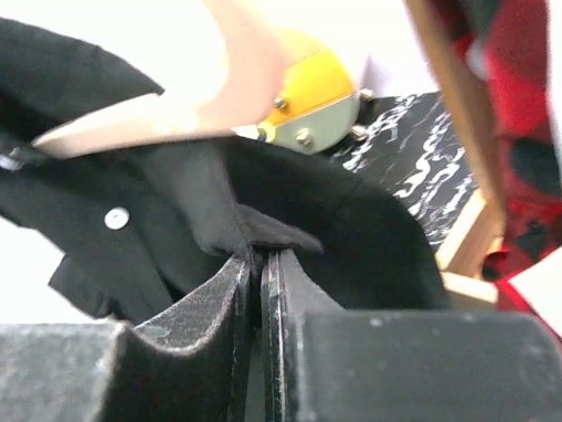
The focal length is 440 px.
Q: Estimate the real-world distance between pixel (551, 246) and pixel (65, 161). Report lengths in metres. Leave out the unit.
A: 0.375
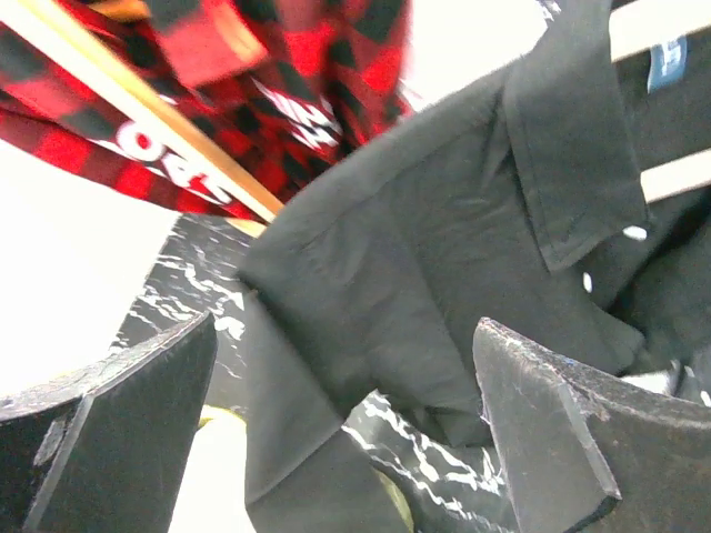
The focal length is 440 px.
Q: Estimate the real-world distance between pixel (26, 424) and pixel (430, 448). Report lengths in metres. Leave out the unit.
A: 0.499
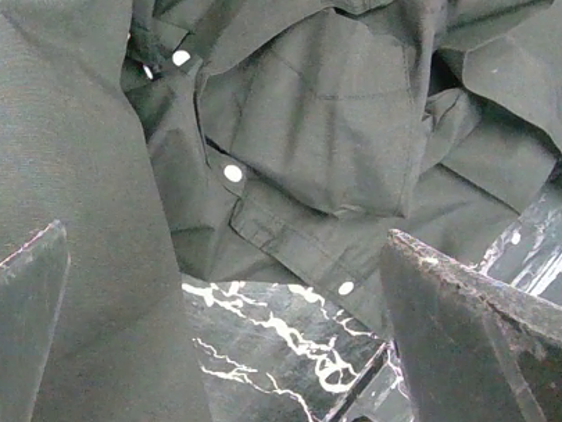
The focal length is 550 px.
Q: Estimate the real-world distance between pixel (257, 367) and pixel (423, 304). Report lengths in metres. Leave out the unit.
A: 0.324
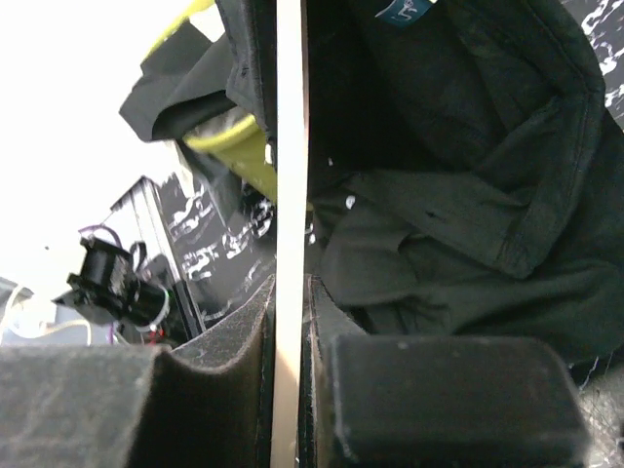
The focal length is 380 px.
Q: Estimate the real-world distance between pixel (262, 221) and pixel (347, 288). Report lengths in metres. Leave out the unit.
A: 0.231
